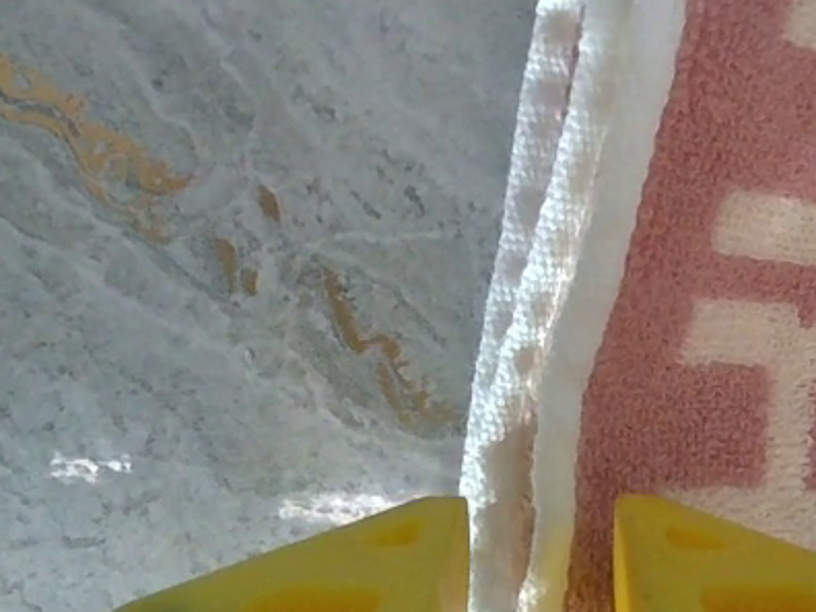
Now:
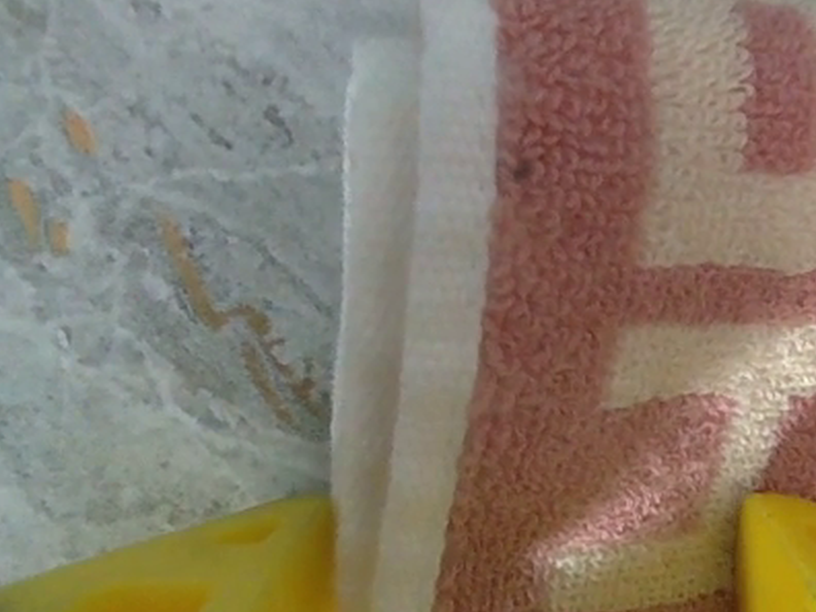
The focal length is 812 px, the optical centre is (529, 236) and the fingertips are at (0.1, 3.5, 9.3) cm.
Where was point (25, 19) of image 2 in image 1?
[237, 120]
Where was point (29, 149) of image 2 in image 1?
[233, 216]
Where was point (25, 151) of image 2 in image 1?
[230, 217]
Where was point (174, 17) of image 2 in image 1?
[344, 119]
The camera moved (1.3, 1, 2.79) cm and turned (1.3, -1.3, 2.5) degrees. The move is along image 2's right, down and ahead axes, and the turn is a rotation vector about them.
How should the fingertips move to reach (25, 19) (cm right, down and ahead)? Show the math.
Same point in image 1: (237, 120)
Lens distortion: small
Corrected for the turn = (237, 120) rotated by (-1.3, 1.3, -2.5) degrees = (254, 152)
Disparity in x = 254 − 25 = 229 px
Pixels from centre = 254 − 529 = -275 px
Depth = (focal length × move right − pixels from centre × move ahead) / disparity = (812 × 1.3 − (-275) × 2.79) / 229 = (1055.6 − (-767.25)) / 229 = 1822.85 / 229 = 8.0 cm
Right of the camera = (x − centre x) × depth / focal length = (25 − 529) × 8.0 / 812 = -5.0 cm
Down from the camera = (y − centre y) × depth / focal length = (19 − 236) × 8.0 / 812 = -2.1 cm
Offset = (right, down, depth) − fingertips = (-5.0, -2.1, 8.0) − (0.1, 3.5, 9.3) = (-5.1, -5.6, -1.3) cm
Between the fingers? no
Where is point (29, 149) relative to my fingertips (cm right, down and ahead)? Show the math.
Same point in image 1: (233, 216)
Lens distortion: small
Corrected for the turn = (233, 216) rotated by (-1.3, 1.3, -2.5) degrees = (254, 247)
Disparity in x = 254 − 29 = 225 px
Pixels from centre = 254 − 529 = -275 px
Depth = (focal length × move right − pixels from centre × move ahead) / disparity = (812 × 1.3 − (-275) × 2.79) / 225 = (1055.6 − (-767.25)) / 225 = 1822.85 / 225 = 8.1 cm
Right of the camera = (x − centre x) × depth / focal length = (29 − 529) × 8.1 / 812 = -5.0 cm
Down from the camera = (y − centre y) × depth / focal length = (149 − 236) × 8.1 / 812 = -0.9 cm
Offset = (right, down, depth) − fingertips = (-5.0, -0.9, 8.1) − (0.1, 3.5, 9.3) = (-5.1, -4.4, -1.2) cm
Between the fingers? no
